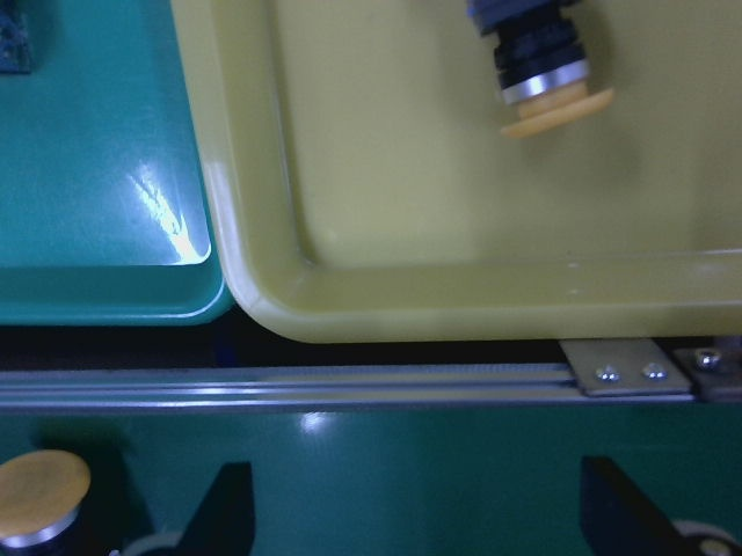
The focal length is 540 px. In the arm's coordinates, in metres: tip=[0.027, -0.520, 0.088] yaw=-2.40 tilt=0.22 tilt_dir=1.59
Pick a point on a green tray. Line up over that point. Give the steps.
Green tray: pixel (107, 234)
Where the gripper would land: (418, 429)
Offset right in the image ≈ -0.147 m
Offset up in the image ≈ 0.054 m
Image right, in the arm's axes = (cos(yaw), sin(yaw)) = (cos(-2.40), sin(-2.40)) = (-0.737, -0.675)
Image up, in the arm's axes = (-sin(yaw), cos(yaw)) = (0.675, -0.737)
Move = offset right × image right + offset up × image up = -0.147 × (-0.737, -0.675) + 0.054 × (0.675, -0.737) = (0.145, 0.059) m
Goal = tip + move = (0.027, -0.520) + (0.145, 0.059) = (0.172, -0.461) m
Distance to move = √(0.145² + 0.059²) = 0.157 m
Lined up before the move (within 0.02 m)? 0.157 ≥ 0.02, so no
